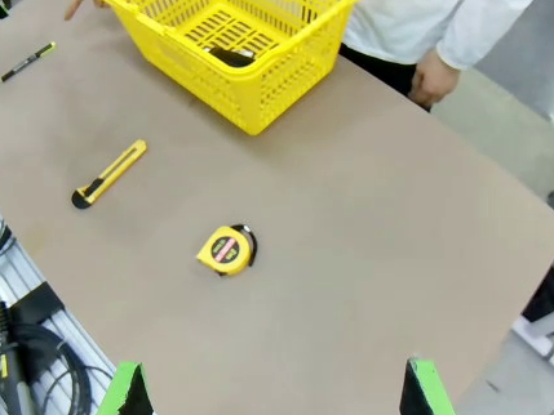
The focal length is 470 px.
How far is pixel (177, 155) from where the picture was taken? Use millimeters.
around 702mm
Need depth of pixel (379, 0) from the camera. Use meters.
around 0.720m
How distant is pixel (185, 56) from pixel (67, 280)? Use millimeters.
around 356mm
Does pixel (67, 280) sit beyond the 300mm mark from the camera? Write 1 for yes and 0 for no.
1
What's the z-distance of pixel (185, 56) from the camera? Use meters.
around 0.607m
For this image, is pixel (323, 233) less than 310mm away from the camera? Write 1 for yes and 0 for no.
0
